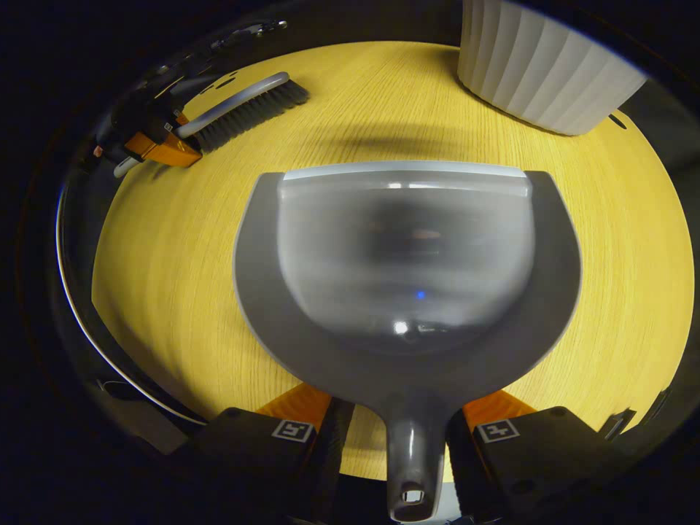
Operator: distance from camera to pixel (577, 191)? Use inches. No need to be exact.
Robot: 5 in
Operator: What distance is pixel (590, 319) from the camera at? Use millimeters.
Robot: 108 mm
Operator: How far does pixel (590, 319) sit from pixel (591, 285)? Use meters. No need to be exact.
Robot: 0.03 m
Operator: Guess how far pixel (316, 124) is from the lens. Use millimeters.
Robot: 200 mm
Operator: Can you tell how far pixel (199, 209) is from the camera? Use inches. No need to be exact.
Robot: 9 in
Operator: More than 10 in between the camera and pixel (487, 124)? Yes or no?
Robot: no
